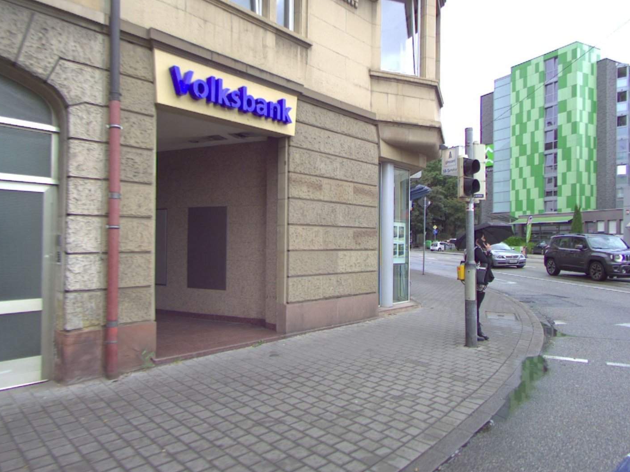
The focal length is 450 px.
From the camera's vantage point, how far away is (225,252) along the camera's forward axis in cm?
767

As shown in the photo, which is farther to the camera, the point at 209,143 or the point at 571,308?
the point at 571,308

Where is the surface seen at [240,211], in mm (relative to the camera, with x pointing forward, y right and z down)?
(7559, -1286, -406)

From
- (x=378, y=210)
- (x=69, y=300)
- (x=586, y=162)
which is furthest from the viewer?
(x=586, y=162)

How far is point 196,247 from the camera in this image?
786 cm

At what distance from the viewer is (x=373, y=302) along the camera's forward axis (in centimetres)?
835

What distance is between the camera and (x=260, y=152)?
7438mm

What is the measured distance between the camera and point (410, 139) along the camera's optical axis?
28.7 feet

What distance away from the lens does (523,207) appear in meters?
56.0

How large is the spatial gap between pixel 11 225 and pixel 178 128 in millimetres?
2992

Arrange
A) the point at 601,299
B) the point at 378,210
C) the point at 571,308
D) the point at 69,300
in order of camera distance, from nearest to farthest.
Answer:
1. the point at 69,300
2. the point at 378,210
3. the point at 571,308
4. the point at 601,299

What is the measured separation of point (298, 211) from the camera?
6.89 m

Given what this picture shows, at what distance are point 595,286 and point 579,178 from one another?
1659 inches

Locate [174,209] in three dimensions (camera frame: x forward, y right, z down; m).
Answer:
(8.08, -2.60, -0.47)

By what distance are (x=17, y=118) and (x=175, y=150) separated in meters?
3.83

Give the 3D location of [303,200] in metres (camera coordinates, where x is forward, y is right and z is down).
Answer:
(6.97, -0.20, -0.54)

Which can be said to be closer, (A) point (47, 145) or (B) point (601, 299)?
(A) point (47, 145)

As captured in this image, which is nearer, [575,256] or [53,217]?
[53,217]

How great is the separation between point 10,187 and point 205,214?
3631 millimetres

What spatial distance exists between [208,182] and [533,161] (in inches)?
2172

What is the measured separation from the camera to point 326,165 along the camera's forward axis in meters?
7.36

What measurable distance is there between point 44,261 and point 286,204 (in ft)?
11.2

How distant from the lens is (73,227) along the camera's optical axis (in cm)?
446
